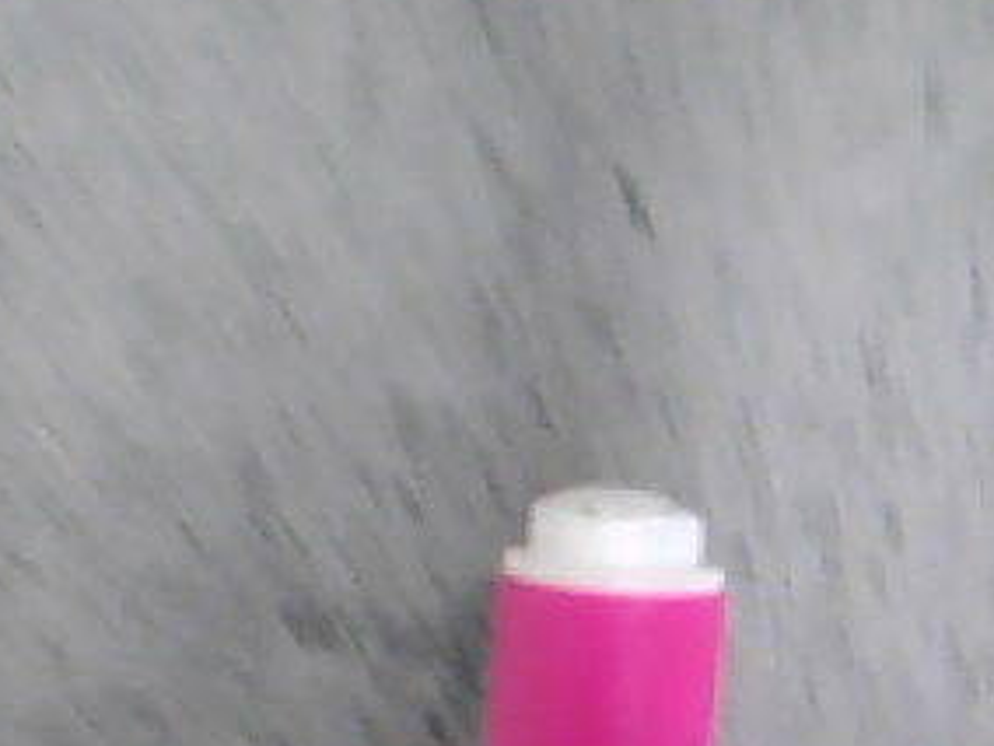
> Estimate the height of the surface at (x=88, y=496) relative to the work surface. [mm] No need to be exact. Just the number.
0
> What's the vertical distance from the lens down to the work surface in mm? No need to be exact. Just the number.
182
